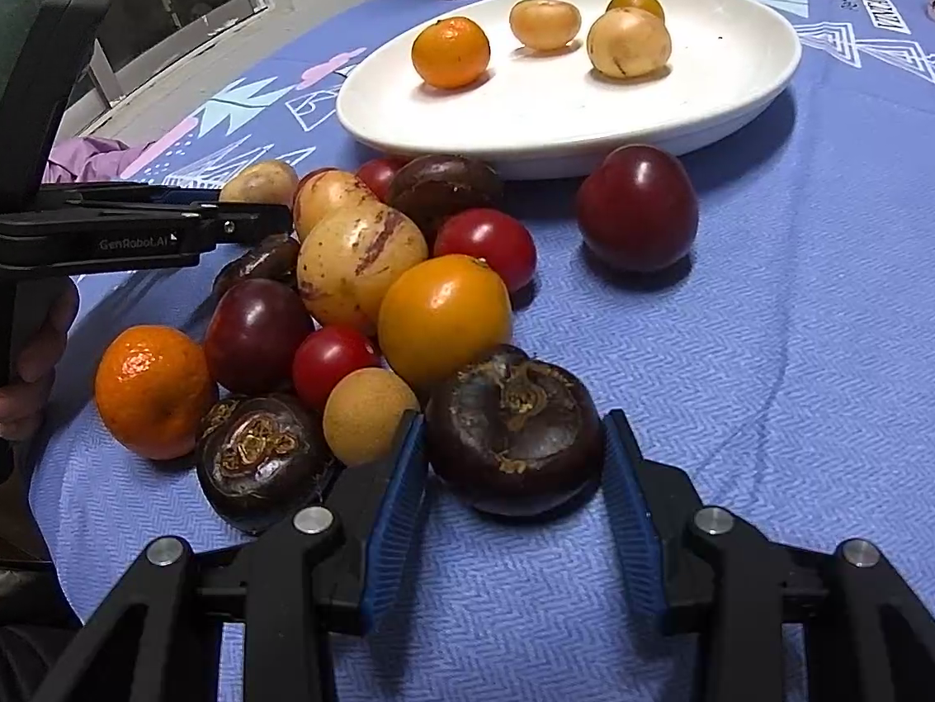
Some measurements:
In this image, the depth of the white plate is roughly 24.5cm.
Edge to edge, the dark fruit at (512, 424) spans 3.9cm.
As far as I can tell, the dark fruit at (512, 424) is 11.0cm from the camera.
